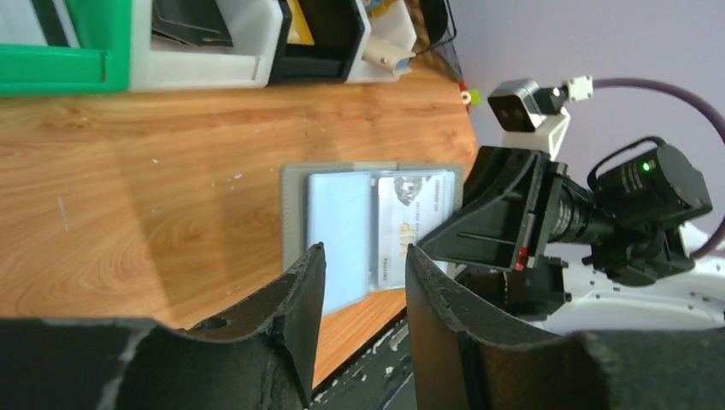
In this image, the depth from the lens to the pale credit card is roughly 11 inches.
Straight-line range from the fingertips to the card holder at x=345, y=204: 4 inches.
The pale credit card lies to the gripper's right.
